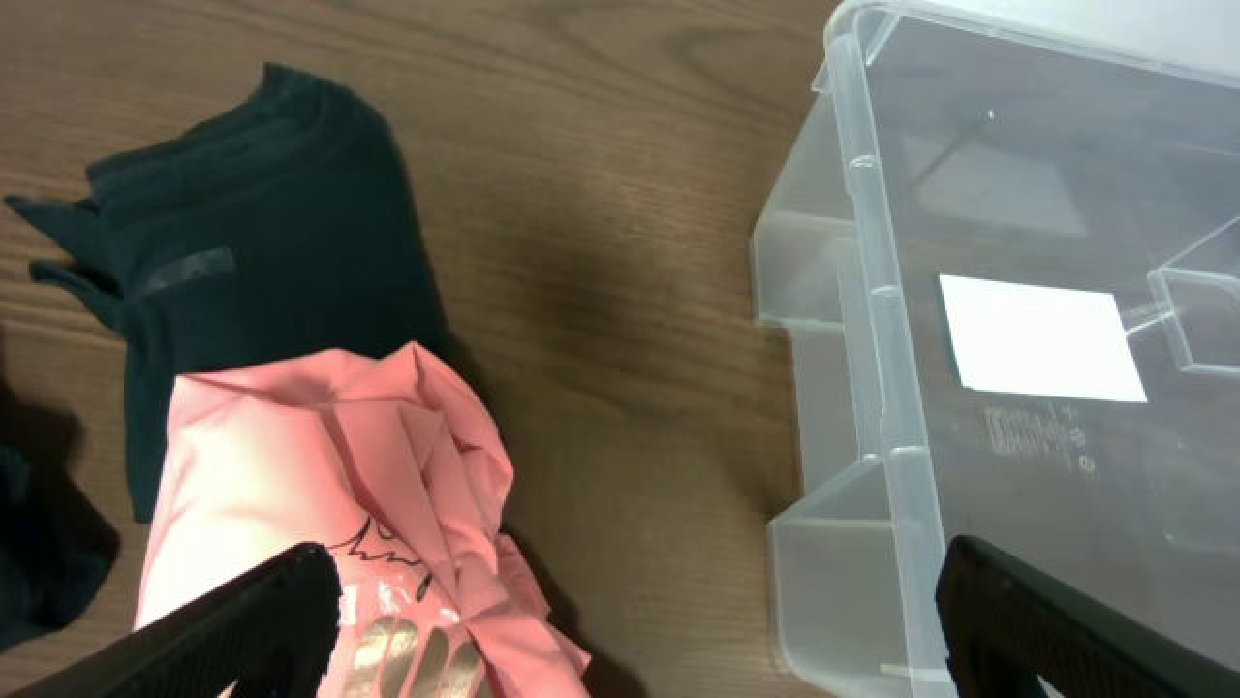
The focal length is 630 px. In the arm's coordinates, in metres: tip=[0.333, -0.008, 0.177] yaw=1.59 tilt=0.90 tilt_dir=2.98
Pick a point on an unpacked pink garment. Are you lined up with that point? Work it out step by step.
Unpacked pink garment: at (338, 448)
Going straight down, the gripper lands at: (532, 607)
Error right in the image ≈ -0.070 m
Error up in the image ≈ 0.047 m
Image right, in the arm's axes = (cos(yaw), sin(yaw)) = (cos(1.59), sin(1.59)) = (-0.019, 1.000)
Image up, in the arm's axes = (-sin(yaw), cos(yaw)) = (-1.000, -0.019)
Move = error right · image right + error up · image up = -0.070 · (-0.019, 1.000) + 0.047 · (-1.000, -0.019) = (-0.046, -0.071) m
Target = tip + move = (0.333, -0.008) + (-0.046, -0.071) = (0.287, -0.079) m
Distance to move = √((-0.046)² + (-0.071)²) = 0.085 m
Lined up (within 0.02 m)? 0.085 ≥ 0.02, so no
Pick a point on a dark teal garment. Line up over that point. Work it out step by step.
Dark teal garment: at (243, 239)
Going straight down, the gripper lands at: (532, 607)
Error right in the image ≈ -0.131 m
Error up in the image ≈ 0.143 m
Image right, in the arm's axes = (cos(yaw), sin(yaw)) = (cos(1.59), sin(1.59)) = (-0.019, 1.000)
Image up, in the arm's axes = (-sin(yaw), cos(yaw)) = (-1.000, -0.019)
Move = error right · image right + error up · image up = -0.131 · (-0.019, 1.000) + 0.143 · (-1.000, -0.019) = (-0.141, -0.134) m
Target = tip + move = (0.333, -0.008) + (-0.141, -0.134) = (0.192, -0.142) m
Distance to move = √((-0.141)² + (-0.134)²) = 0.195 m
Already lined up (within 0.02 m)? 0.195 ≥ 0.02, so no
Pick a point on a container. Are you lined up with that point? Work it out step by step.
Container: at (1014, 156)
Going straight down, the gripper lands at: (532, 607)
Error right in the image ≈ 0.223 m
Error up in the image ≈ 0.212 m
Image right, in the arm's axes = (cos(yaw), sin(yaw)) = (cos(1.59), sin(1.59)) = (-0.019, 1.000)
Image up, in the arm's axes = (-sin(yaw), cos(yaw)) = (-1.000, -0.019)
Move = error right · image right + error up · image up = 0.223 · (-0.019, 1.000) + 0.212 · (-1.000, -0.019) = (-0.216, 0.219) m
Target = tip + move = (0.333, -0.008) + (-0.216, 0.219) = (0.117, 0.211) m
Distance to move = √((-0.216)² + 0.219²) = 0.308 m
Lined up (within 0.02 m)? 0.308 ≥ 0.02, so no
